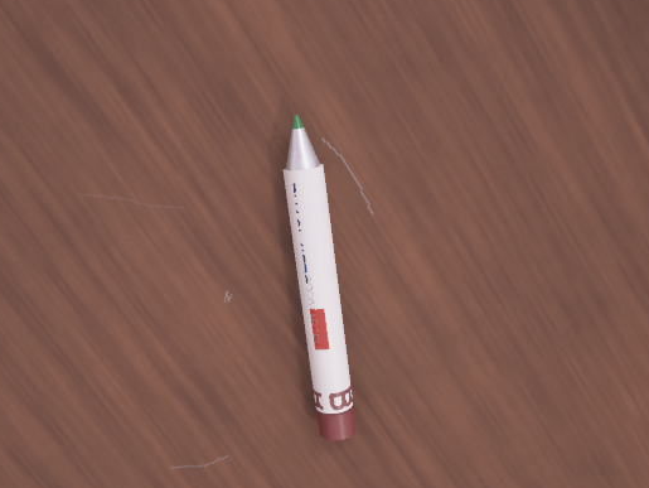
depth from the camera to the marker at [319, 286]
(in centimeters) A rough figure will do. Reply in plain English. Roughly 26 centimetres from the viewpoint.
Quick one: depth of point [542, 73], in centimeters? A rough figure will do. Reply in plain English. Maybe 27 centimetres.
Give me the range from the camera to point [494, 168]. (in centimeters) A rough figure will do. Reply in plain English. It's 27 centimetres away.
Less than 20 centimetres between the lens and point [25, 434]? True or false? false
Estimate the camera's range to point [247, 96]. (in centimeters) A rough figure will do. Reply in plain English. Maybe 26 centimetres.
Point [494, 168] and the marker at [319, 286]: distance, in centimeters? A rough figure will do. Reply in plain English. My estimate is 8 centimetres.
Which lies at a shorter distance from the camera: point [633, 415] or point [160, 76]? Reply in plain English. Point [160, 76] is in front.
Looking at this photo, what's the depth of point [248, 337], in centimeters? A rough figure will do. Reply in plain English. It's about 28 centimetres away.
